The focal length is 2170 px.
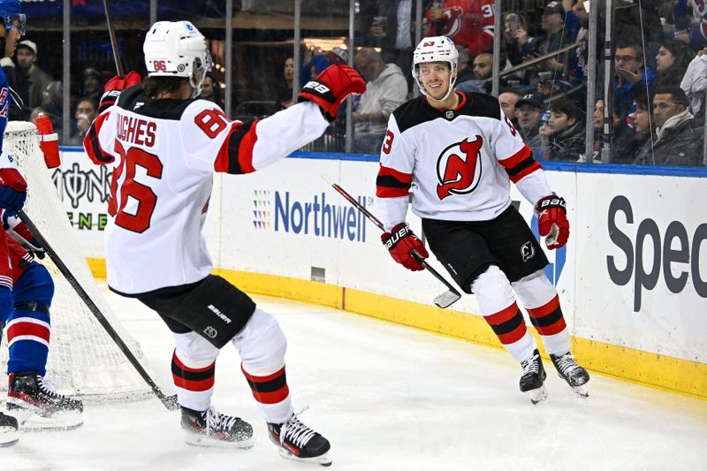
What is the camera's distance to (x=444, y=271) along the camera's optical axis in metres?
10.3

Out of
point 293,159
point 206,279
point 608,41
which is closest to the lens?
point 206,279

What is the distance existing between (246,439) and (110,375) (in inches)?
50.5

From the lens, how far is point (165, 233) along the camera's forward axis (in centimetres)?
554

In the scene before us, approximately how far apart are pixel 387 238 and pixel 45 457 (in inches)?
72.8

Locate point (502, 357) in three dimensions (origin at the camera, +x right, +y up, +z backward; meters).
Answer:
(0.62, -0.51, -9.09)

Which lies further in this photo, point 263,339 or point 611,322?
point 611,322

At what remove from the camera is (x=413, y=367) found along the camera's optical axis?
8.80 meters

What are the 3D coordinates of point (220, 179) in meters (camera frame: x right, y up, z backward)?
(-0.81, 0.34, -13.18)

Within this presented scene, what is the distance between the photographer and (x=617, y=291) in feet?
27.0

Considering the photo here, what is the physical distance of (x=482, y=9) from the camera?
10562 mm

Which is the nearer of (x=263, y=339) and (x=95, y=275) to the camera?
(x=263, y=339)

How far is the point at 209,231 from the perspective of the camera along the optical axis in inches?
526

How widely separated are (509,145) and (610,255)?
3.44ft

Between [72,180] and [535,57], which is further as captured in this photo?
[72,180]

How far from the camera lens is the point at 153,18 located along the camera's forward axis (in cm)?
1478

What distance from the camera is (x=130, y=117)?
5.53 meters

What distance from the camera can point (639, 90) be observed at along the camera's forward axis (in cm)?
866

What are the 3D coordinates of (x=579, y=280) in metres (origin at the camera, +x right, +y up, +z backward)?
(0.90, -0.18, -8.62)

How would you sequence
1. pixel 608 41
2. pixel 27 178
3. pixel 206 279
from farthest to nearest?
1. pixel 608 41
2. pixel 27 178
3. pixel 206 279

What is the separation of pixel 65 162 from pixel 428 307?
4664mm

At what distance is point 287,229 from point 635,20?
4.14 meters

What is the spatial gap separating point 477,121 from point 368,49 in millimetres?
4710
